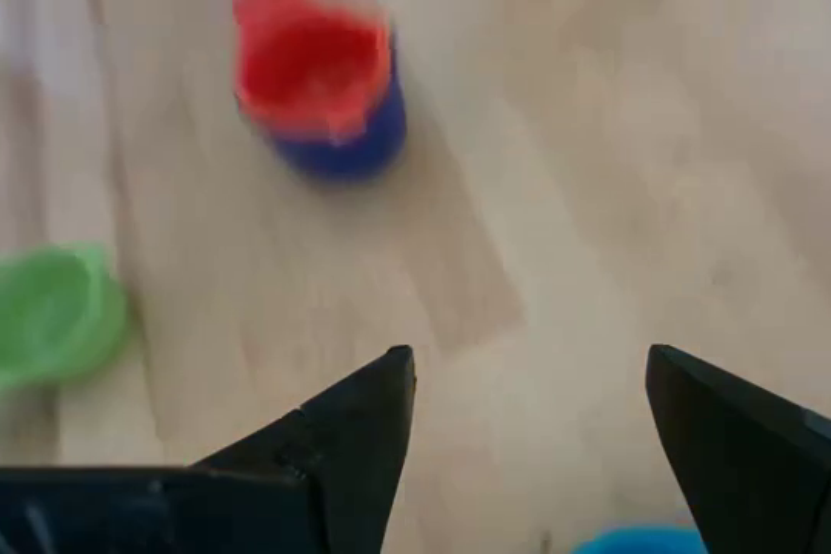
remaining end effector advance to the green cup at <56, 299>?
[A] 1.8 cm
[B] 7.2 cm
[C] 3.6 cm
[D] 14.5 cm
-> D
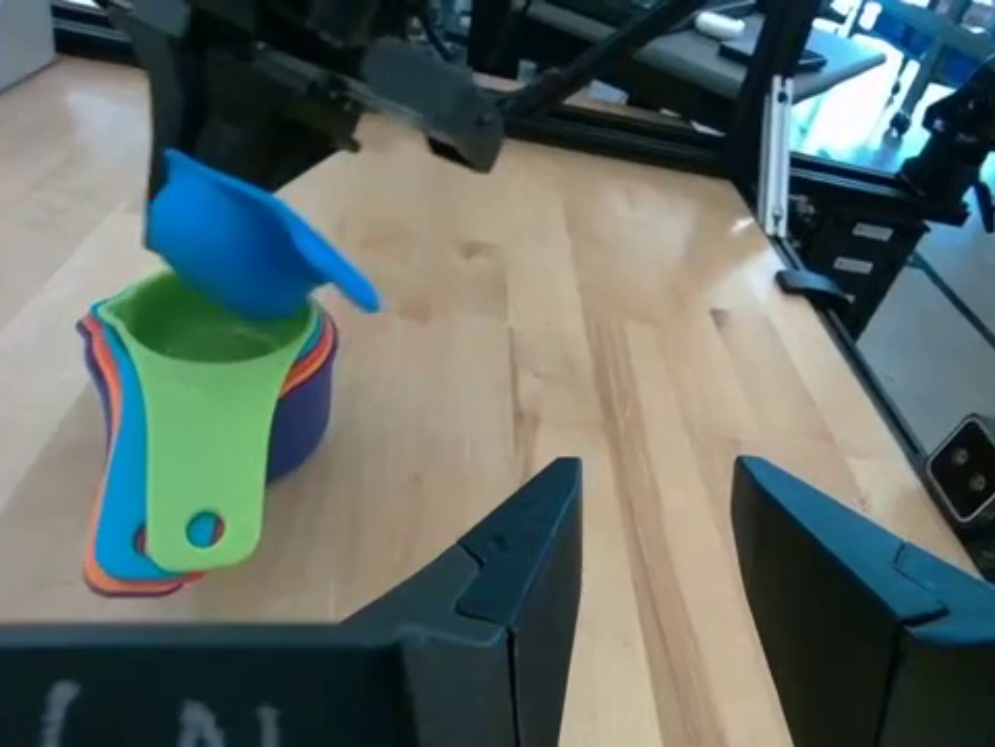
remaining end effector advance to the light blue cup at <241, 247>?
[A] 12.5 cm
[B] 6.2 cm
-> A
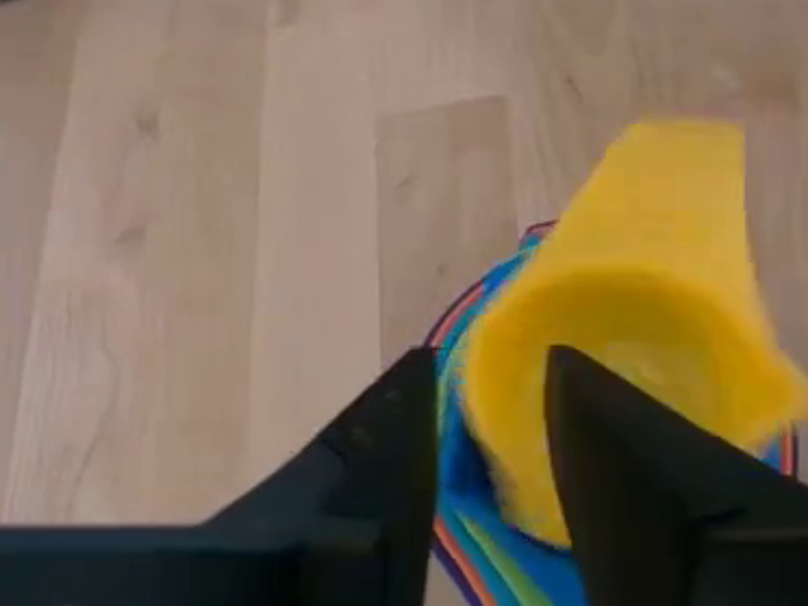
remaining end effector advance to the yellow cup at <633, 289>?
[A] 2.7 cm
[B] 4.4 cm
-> A
